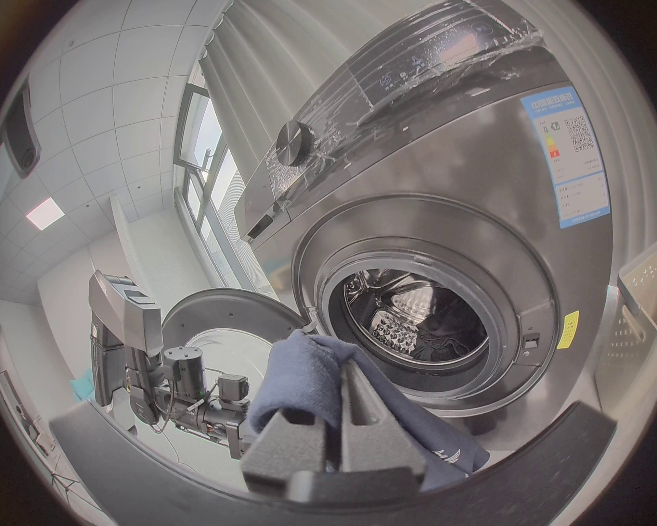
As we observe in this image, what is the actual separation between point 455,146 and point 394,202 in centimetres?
7.9

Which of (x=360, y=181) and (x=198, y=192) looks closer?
(x=360, y=181)

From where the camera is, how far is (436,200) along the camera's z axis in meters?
0.14

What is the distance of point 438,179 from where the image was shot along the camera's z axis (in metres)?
0.13

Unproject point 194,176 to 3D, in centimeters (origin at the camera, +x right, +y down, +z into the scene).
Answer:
(-199.0, -127.5, 207.5)

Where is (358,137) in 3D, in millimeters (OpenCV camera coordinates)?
(29, -124, 152)

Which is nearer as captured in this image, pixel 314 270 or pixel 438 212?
pixel 438 212

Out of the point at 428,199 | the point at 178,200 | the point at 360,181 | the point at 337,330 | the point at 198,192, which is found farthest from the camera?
the point at 178,200

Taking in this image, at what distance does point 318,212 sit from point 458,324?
1.372ft

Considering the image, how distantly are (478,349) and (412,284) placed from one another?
294 mm

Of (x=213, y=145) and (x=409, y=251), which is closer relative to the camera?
(x=409, y=251)

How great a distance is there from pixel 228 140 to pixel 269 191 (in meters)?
1.25

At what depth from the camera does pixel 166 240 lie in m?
2.58

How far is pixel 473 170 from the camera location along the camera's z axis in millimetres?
112

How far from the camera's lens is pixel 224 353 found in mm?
328

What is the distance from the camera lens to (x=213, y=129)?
144.0 cm

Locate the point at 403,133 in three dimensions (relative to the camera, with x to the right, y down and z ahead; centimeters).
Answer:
(6.6, -11.6, 13.0)

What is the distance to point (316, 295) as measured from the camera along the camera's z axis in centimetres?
34.7

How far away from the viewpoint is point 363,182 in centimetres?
17.8

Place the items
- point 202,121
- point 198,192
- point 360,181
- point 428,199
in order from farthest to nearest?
point 198,192 > point 202,121 > point 360,181 > point 428,199

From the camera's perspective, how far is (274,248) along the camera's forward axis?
347 millimetres

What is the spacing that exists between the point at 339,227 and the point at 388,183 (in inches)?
3.55

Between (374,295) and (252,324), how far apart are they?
42.5 cm
